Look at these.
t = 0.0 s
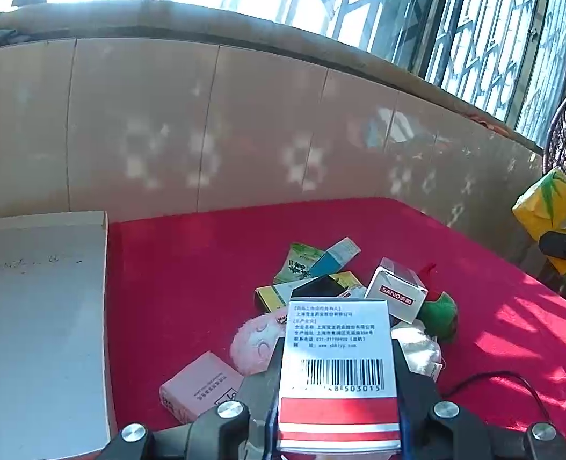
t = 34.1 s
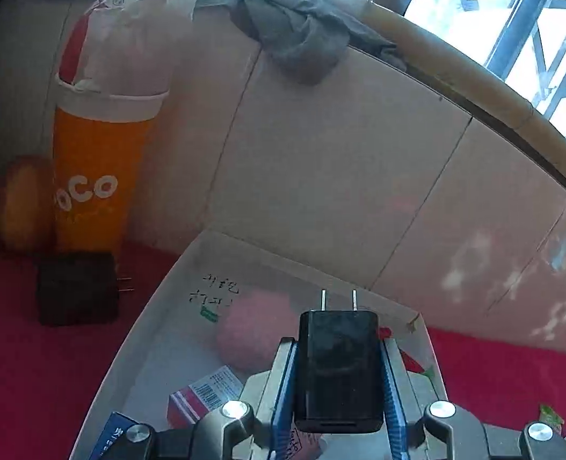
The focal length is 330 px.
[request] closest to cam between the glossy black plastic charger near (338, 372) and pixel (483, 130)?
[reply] the glossy black plastic charger near (338, 372)
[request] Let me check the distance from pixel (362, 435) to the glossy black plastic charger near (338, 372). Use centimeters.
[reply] around 11.4 centimetres
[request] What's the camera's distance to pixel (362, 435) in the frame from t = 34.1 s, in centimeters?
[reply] around 17.7 centimetres
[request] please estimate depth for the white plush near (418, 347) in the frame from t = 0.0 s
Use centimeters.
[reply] around 22.2 centimetres
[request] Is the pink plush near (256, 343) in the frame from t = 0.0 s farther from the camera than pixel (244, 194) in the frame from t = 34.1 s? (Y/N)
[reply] N
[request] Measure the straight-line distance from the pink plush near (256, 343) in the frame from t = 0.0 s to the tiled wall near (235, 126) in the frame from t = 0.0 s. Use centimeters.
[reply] around 34.7 centimetres
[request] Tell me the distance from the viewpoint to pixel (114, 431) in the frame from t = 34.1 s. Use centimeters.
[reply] around 12.7 centimetres
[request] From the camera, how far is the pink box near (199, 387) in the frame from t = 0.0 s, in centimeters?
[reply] around 19.6 centimetres
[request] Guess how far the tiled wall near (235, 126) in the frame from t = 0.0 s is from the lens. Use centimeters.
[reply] around 47.8 centimetres
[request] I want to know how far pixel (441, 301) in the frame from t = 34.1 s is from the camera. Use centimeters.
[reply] around 37.5 centimetres
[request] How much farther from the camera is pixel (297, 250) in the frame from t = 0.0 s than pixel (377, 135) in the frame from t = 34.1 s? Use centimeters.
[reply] 14.5 centimetres
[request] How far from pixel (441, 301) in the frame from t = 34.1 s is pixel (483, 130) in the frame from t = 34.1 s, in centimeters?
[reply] around 21.8 centimetres
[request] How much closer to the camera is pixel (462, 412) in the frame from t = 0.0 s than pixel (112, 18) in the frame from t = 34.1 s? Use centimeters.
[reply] 7.4 centimetres
